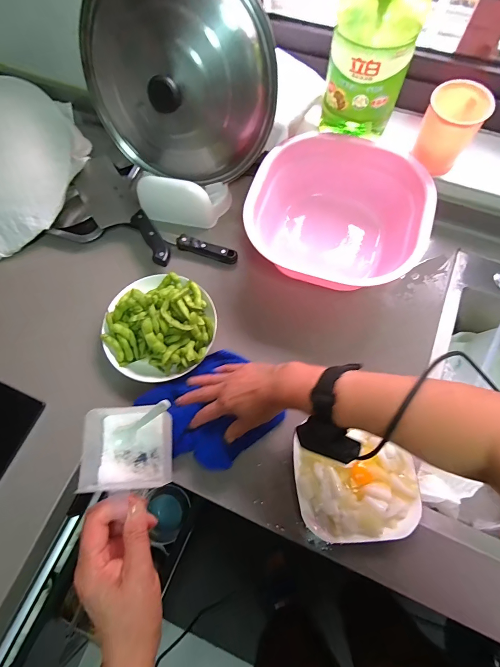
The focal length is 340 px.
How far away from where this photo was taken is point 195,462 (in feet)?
1.528

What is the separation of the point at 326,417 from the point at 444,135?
1.519ft

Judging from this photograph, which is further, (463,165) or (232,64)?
(463,165)

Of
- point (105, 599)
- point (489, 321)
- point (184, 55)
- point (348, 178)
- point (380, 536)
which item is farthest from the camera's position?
point (489, 321)

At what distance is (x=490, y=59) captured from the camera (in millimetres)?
529

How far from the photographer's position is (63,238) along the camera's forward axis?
61.1cm

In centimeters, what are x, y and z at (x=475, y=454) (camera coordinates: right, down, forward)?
(17.7, 9.4, 26.3)

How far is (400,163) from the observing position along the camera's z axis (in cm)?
52.6

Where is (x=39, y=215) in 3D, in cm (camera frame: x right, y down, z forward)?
(-36.3, -20.3, 58.1)

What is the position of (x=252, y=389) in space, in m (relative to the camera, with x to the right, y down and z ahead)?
(0.003, 0.070, 0.423)

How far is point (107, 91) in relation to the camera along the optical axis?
533mm

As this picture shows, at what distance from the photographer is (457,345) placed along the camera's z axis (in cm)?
62.4

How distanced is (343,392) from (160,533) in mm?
828

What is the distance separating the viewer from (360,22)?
18.56 inches

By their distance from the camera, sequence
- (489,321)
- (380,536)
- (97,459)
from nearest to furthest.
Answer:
(97,459) < (380,536) < (489,321)

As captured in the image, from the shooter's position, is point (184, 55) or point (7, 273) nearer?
point (184, 55)

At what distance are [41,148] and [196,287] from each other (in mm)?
350

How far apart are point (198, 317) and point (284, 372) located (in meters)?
0.176

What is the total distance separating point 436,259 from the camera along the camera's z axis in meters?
0.589

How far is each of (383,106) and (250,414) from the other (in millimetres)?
495

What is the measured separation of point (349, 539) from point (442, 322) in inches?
14.01

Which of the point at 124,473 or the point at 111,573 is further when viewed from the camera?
the point at 124,473

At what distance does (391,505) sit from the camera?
1.413ft
